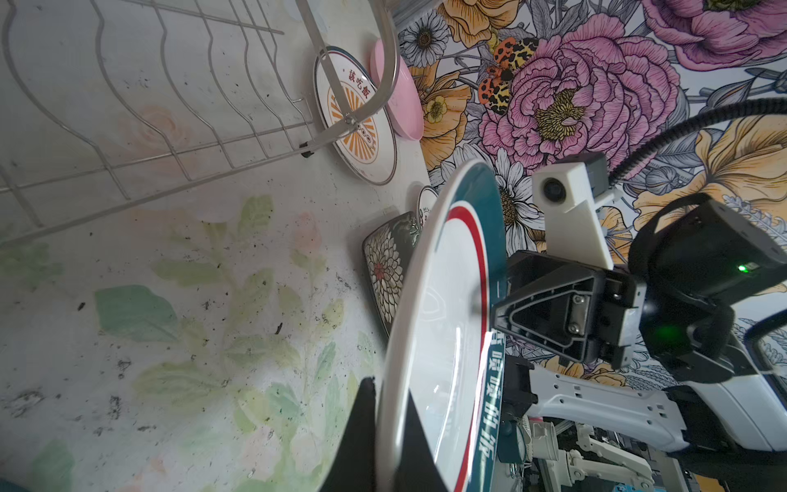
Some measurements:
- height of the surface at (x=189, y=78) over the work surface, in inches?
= 0
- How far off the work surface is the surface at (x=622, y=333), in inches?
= 10
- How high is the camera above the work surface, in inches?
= 9
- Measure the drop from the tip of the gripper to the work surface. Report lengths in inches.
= 7
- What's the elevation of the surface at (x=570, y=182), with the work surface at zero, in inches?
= 10
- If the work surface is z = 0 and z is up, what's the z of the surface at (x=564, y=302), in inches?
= 9
